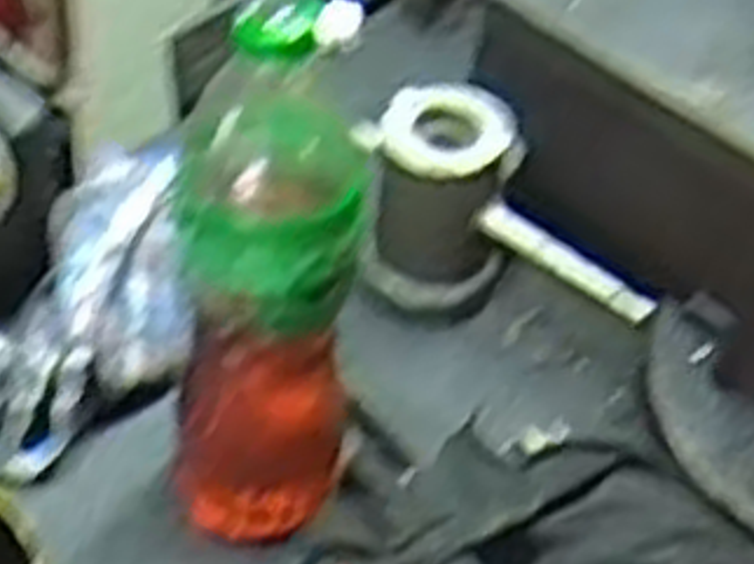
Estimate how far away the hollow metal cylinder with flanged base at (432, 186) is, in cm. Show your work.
Opposite edges: (442, 82), (442, 318)
Actual size ~ 12.3 cm
Apparent size = 318 - 82 = 236 px
Focal length ~ 1670 px
Distance from the camera = focal length * actual size / apparent size = 1670 * 12.3 / 236 = 87.0 cm
